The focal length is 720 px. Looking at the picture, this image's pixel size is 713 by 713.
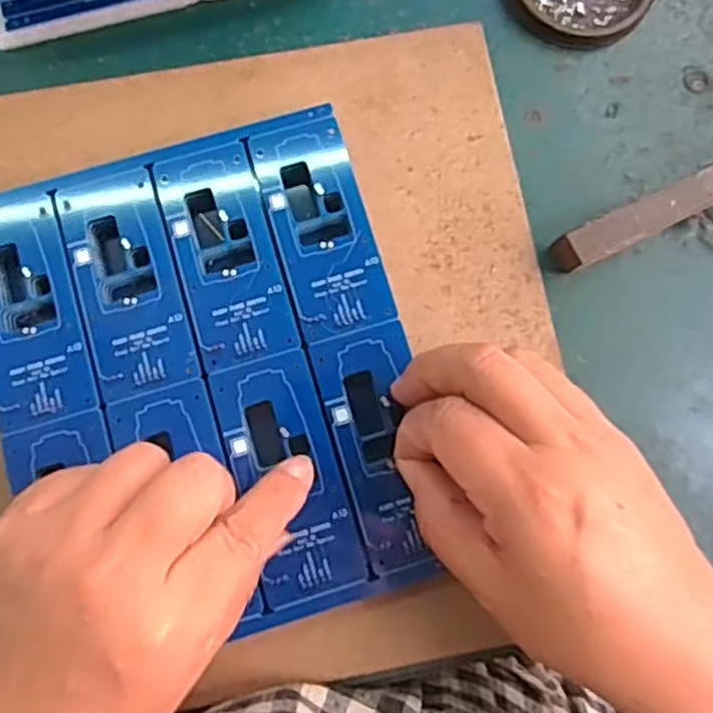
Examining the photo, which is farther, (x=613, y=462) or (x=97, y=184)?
(x=97, y=184)

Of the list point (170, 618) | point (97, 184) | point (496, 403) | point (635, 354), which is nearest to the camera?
point (170, 618)

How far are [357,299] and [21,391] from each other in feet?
0.448

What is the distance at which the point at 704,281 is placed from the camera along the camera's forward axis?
1.054ft

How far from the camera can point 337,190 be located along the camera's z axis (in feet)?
0.956

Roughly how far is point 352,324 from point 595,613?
12.9 centimetres

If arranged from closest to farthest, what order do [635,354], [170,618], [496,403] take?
[170,618] < [496,403] < [635,354]

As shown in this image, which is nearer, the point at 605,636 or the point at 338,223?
the point at 605,636

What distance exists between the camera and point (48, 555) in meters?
0.219

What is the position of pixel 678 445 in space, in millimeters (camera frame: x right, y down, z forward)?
(133, 35, 313)

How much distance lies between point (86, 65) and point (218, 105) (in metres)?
0.066

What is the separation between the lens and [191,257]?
285 millimetres

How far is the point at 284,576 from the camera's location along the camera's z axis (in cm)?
28.0

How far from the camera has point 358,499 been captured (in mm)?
285

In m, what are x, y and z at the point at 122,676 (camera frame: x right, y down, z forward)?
(-0.067, 0.090, 0.213)

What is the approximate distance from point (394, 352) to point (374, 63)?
135 millimetres

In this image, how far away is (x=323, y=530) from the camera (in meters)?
0.282

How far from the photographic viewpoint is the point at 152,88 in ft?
1.009

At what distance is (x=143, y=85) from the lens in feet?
1.007

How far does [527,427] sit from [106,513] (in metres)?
0.134

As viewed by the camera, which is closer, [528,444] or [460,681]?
[528,444]

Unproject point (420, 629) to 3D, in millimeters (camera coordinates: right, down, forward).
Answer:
(24, 106, 301)

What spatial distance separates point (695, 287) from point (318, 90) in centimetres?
18.8
